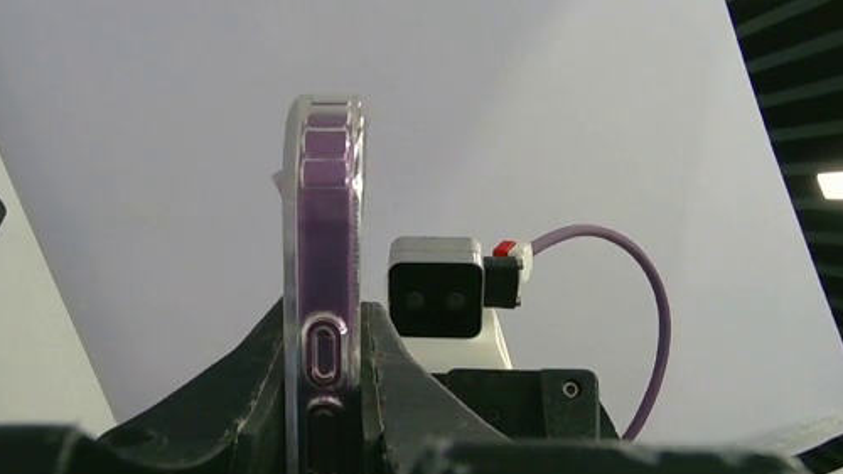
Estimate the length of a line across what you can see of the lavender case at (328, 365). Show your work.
True size ≈ 1.1 cm
Endpoints: (286, 365), (358, 365)
Size in the image = 358 − 286 = 72 px
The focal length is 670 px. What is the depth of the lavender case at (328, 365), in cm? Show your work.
Depth = focal length × true size / size in the image = 670 × 1.1 / 72 = 10.2 cm
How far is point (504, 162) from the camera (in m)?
0.865
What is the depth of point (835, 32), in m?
2.327
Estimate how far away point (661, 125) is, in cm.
87.6
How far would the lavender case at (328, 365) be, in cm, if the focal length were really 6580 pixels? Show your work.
Depth = focal length × true size / size in the image = 6580 × 1.1 / 72 = 100.5 cm
